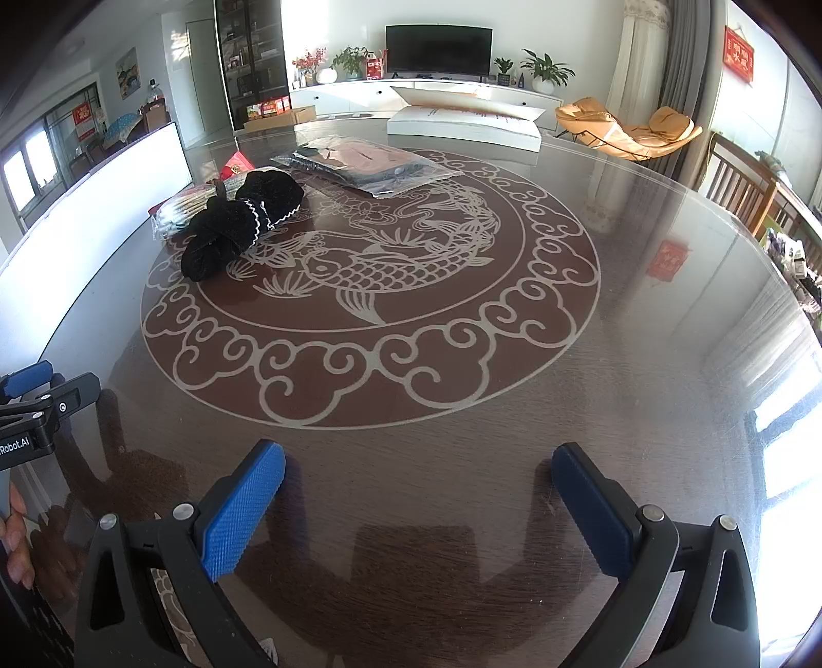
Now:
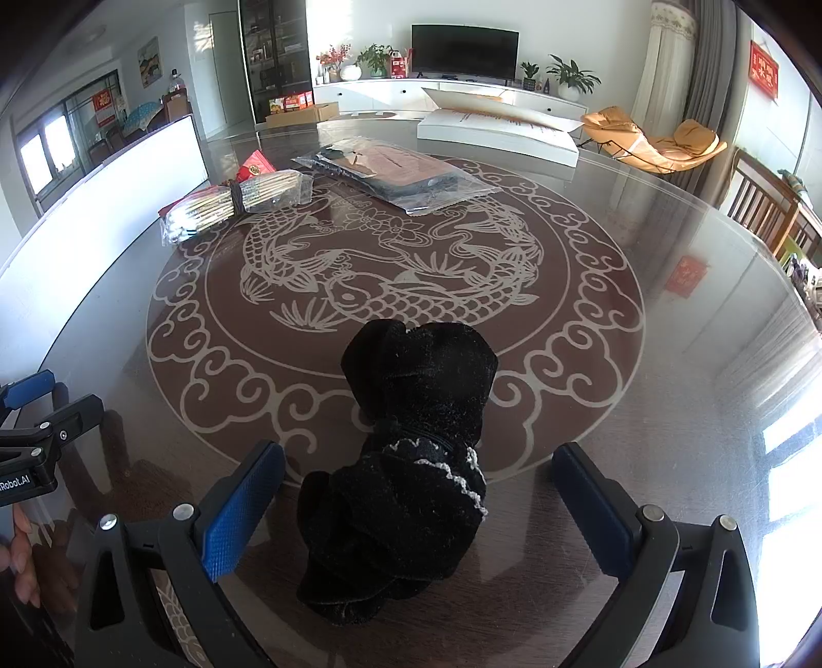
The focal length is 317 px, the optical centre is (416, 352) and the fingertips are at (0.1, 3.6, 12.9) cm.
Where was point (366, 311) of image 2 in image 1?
[337, 278]
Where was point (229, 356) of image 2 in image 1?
[217, 325]
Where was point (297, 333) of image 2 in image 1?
[276, 300]
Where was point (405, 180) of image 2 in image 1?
[373, 169]
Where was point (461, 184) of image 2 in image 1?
[425, 170]
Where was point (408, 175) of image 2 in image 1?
[376, 165]
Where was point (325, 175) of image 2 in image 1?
[301, 171]
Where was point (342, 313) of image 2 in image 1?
[316, 281]
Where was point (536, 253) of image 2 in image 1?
[493, 224]
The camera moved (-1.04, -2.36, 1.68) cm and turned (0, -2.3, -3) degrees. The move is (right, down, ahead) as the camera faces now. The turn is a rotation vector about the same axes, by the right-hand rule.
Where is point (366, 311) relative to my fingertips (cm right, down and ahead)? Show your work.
Match in image 1: (337, 278)
Lens distortion: too large to triangulate
Depth ≈ 15.8 cm
Right of the camera = (x − centre x) × depth / focal length = (366 − 416) × 15.8 / 317 = -2.5 cm
Down from the camera = (y − centre y) × depth / focal length = (311 − 352) × 15.8 / 317 = -2.0 cm
Offset = (right, down, depth) − fingertips = (-2.5, -2.0, 15.8) − (0.1, 3.6, 12.9) = (-2.6, -5.6, 2.9) cm
Between the fingers? no
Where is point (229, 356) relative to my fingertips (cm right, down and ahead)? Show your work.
Match in image 1: (217, 325)
Lens distortion: too large to triangulate
Depth ≈ 14.2 cm
Right of the camera ≈ -9.6 cm
Down from the camera ≈ 0.2 cm
Offset = (right, down, depth) − fingertips = (-9.6, 0.2, 14.2) − (0.1, 3.6, 12.9) = (-9.7, -3.4, 1.3) cm
Between the fingers? no
